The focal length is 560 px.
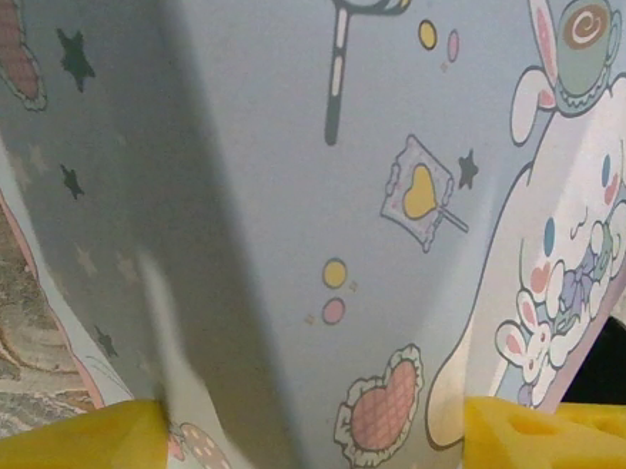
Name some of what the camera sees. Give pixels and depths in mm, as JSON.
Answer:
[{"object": "tin", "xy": [264, 161], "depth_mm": 55}]

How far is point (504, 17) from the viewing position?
0.262ft

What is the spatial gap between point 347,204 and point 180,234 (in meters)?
0.019

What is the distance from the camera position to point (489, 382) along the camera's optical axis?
0.096 metres

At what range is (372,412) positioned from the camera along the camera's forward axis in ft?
0.238

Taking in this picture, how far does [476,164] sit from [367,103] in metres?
0.026

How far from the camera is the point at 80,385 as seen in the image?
12.0 cm

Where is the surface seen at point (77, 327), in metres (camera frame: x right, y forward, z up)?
(-0.044, 0.103, -0.017)

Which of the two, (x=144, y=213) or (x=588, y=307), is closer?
(x=144, y=213)

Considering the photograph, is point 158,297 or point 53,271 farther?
point 53,271

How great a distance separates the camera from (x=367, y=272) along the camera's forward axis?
0.219 ft

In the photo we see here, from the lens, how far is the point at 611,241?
136 millimetres

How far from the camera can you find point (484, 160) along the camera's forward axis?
0.268 feet

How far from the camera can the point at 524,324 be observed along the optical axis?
10.3 cm

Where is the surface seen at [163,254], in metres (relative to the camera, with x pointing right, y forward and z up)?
(-0.018, 0.065, -0.002)

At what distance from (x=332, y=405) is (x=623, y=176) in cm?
10.4

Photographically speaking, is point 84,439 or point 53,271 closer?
point 84,439
